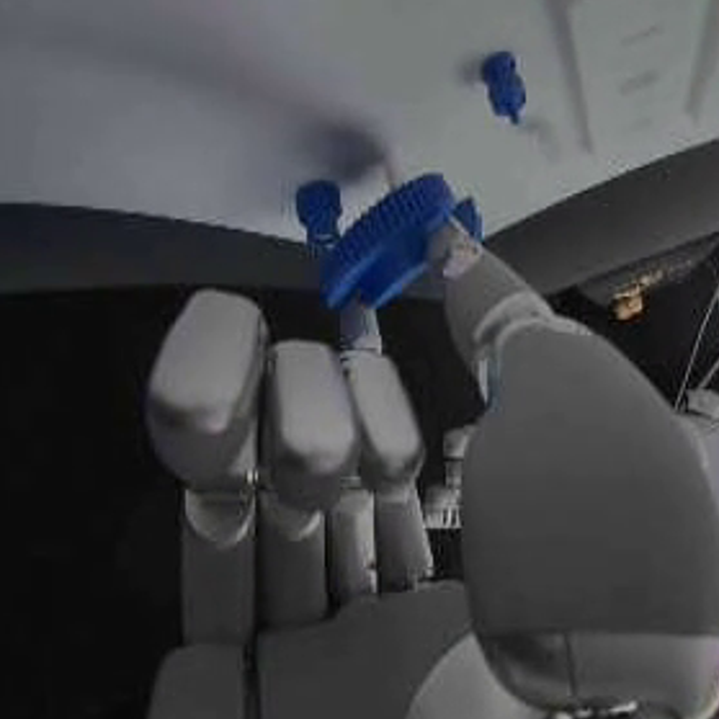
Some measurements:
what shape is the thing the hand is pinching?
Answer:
Round and flat, with a toothed edge
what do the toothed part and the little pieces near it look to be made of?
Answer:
Plastic, by the look of it
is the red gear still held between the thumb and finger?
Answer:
The gear between the thumb and finger is blue, not red.
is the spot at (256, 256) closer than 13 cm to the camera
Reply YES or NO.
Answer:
NO
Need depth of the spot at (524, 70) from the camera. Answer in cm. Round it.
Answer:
11 cm
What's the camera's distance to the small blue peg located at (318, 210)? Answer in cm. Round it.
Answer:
16 cm
